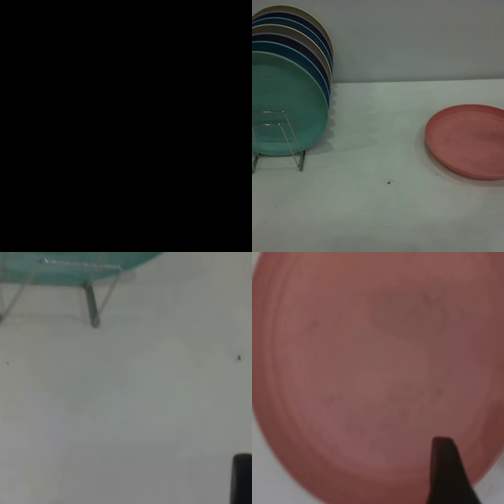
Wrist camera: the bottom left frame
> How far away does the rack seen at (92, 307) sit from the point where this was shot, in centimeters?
31.1cm.
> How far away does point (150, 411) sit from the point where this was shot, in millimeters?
303mm.
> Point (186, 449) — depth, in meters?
0.304m.
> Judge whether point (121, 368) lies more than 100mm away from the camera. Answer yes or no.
Yes.
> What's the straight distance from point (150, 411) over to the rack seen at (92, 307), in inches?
3.1in.
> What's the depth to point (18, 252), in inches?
10.5in.
